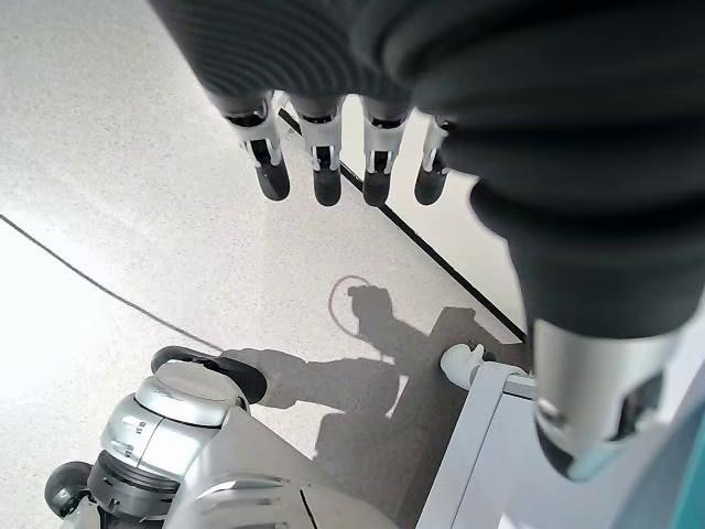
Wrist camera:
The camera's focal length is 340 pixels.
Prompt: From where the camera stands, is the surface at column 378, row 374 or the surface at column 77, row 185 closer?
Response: the surface at column 77, row 185

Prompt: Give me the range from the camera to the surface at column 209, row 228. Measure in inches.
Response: 25.9in

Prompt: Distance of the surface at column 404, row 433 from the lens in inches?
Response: 31.5in

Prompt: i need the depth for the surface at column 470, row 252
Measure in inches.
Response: 32.2in

